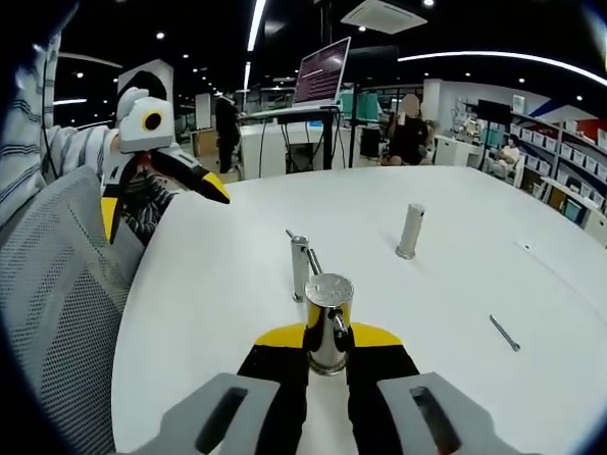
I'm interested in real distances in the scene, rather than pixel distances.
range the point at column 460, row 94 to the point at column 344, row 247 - 620.3 cm.
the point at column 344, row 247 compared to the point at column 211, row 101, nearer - The point at column 344, row 247.
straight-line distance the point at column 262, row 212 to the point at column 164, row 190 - 79.0 cm.
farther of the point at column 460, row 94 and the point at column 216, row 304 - The point at column 460, row 94.
